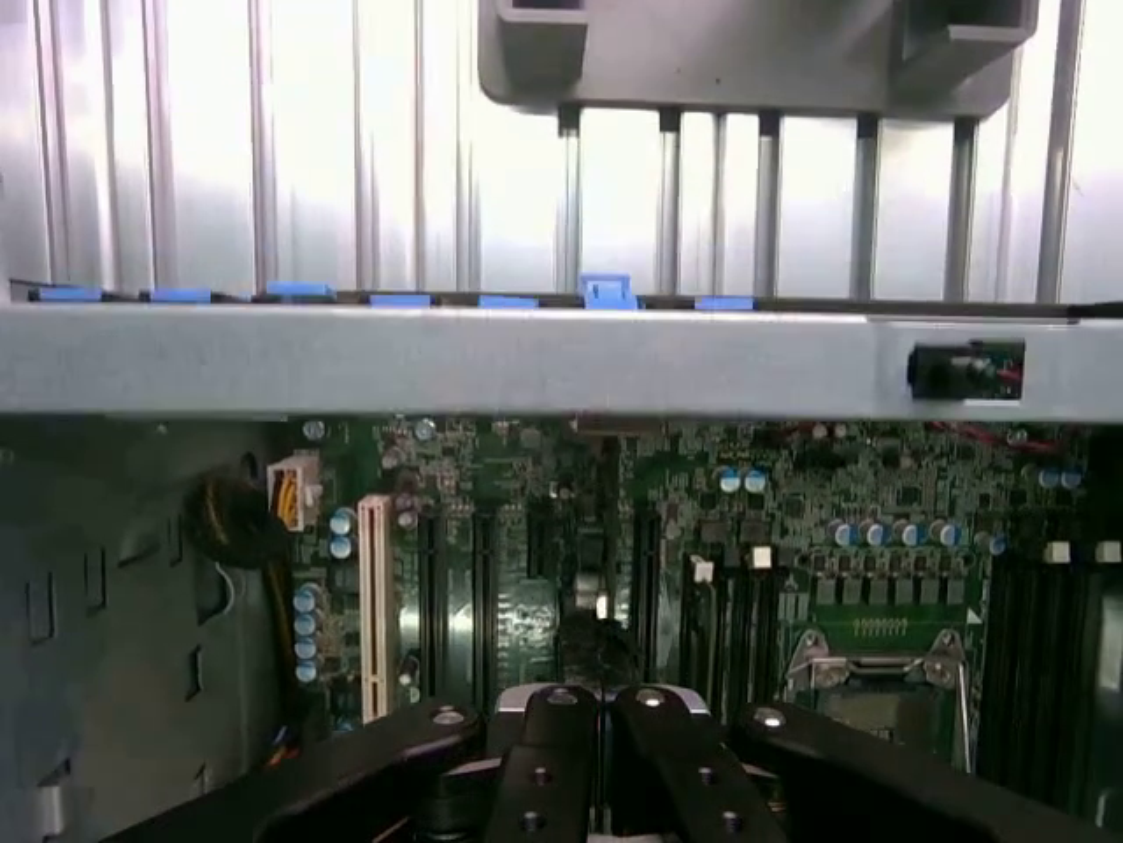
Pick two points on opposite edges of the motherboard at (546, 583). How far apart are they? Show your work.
Physical size ≈ 27.3 cm
Endpoints: (294, 576), (989, 596)
Apparent size = √((989 - 294)² + (596 - 576)²) = 695 px
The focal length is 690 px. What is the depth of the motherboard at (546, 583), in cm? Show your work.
Distance from the camera = focal length × physical size / apparent size = 690 × 27.3 / 695 = 27.1 cm
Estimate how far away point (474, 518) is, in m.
0.26
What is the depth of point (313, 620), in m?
0.26
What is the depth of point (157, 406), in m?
0.11
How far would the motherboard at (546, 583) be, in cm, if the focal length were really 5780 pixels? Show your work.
Distance from the camera = focal length × physical size / apparent size = 5780 × 27.3 / 695 = 227.0 cm
